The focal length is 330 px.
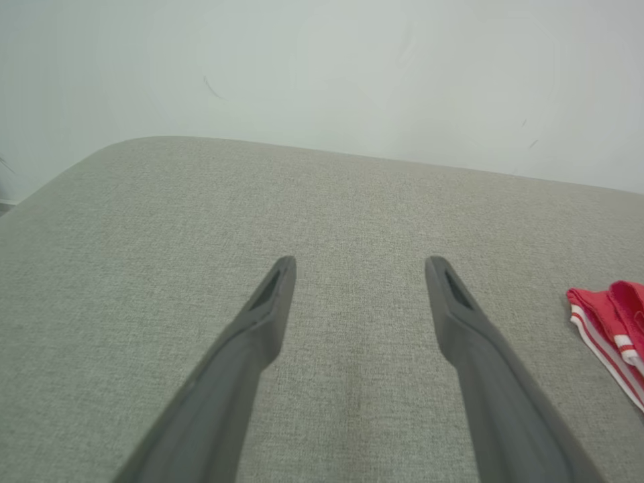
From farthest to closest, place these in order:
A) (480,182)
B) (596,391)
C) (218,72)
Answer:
(218,72) > (480,182) > (596,391)

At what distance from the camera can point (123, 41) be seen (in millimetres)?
524

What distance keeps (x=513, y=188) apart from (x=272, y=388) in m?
0.35

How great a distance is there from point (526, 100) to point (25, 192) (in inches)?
39.40

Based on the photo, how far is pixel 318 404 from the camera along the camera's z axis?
0.17 meters

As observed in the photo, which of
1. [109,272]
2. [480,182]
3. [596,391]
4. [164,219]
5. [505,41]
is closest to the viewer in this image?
[596,391]

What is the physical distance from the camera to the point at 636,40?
433 mm

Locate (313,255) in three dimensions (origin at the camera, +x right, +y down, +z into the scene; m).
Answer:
(-0.006, 0.011, 0.250)

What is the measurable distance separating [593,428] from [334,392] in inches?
5.71

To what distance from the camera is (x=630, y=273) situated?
251mm

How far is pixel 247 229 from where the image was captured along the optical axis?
0.895ft

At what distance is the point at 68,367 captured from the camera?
18.6 cm

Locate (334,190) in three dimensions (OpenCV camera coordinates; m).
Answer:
(0.012, -0.052, 0.328)

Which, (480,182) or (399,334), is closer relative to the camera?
(399,334)

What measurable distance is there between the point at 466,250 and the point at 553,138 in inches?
17.82

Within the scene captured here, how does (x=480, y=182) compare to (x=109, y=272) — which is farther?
(x=480, y=182)

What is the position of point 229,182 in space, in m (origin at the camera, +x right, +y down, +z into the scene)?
(-0.091, -0.059, 0.332)

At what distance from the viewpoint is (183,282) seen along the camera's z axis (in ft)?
0.75

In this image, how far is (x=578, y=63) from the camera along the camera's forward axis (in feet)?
1.52

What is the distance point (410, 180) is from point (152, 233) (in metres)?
0.26

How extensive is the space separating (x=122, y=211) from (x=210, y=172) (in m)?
0.09

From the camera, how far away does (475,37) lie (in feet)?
1.52

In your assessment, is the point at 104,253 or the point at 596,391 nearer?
the point at 596,391
